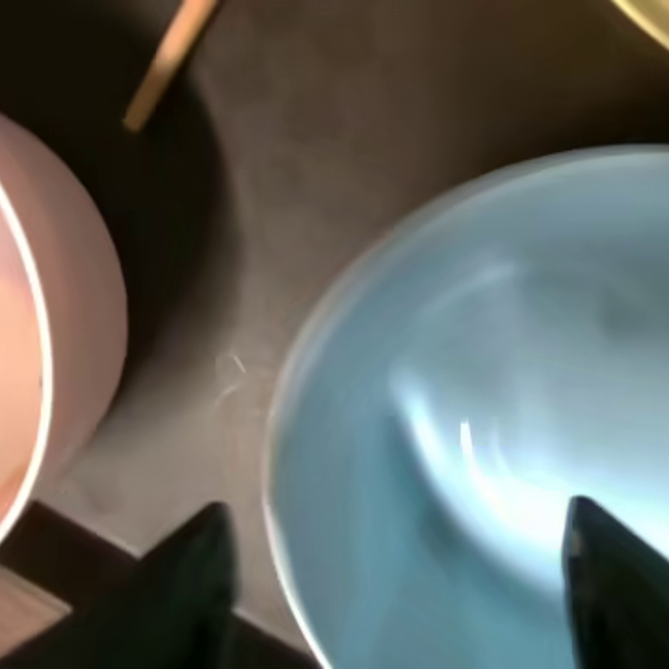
Question: How far must the end effector travel sideways and vertically to aim directly at the blue bowl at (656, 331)?
[A] 0.058 meters to the right, 0.017 meters up
[B] 0.058 meters to the left, 0.017 meters up
Answer: A

Question: Still short of the blue bowl after the jaws advance 0.11 meters straight ahead?
[A] Yes
[B] No
Answer: B

